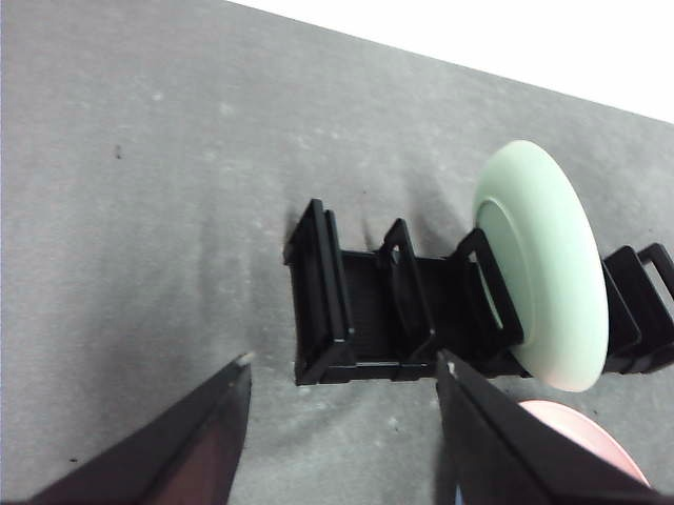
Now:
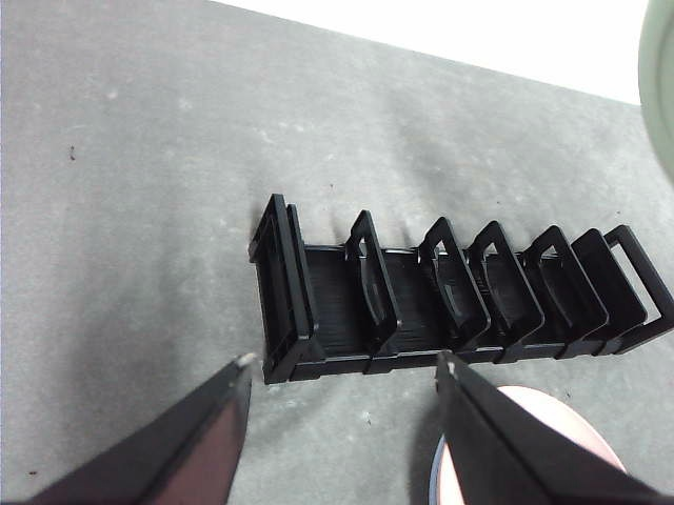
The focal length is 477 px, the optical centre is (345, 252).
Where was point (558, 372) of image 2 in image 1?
[585, 389]
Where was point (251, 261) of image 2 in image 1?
[285, 263]
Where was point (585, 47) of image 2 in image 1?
[620, 63]
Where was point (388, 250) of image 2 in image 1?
[421, 259]
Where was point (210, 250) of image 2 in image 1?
[246, 252]
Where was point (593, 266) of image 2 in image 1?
[626, 284]
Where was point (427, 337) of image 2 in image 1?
[457, 346]
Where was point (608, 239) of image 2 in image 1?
[641, 257]
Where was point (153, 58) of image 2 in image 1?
[196, 62]
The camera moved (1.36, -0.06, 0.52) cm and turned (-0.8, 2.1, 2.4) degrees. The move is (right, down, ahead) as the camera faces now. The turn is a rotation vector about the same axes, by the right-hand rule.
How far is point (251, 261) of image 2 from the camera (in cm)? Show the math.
Match in image 1: (285, 263)
Lens distortion: small
Corrected for the turn = (285, 263) rotated by (0.8, -2.1, -2.4) degrees = (268, 259)
Disparity in x = 268 - 251 = 17 px
Pixels from centre = 268 - 345 = -77 px
Depth = (focal length * move right - pixels from centre * move ahead) / disparity = (477 * 1.36 - (-77) * 0.52) / 17 = (648.72 - (-40.04)) / 17 = 688.76 / 17 = 40.5 cm
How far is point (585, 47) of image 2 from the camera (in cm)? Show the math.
Match in image 1: (620, 63)
Lens distortion: small
Corrected for the turn = (620, 63) rotated by (0.8, -2.1, -2.4) degrees = (591, 48)
Disparity in x = 591 - 585 = 6 px, too small to triangulate
Estimated depth ≈ 81.7 cm
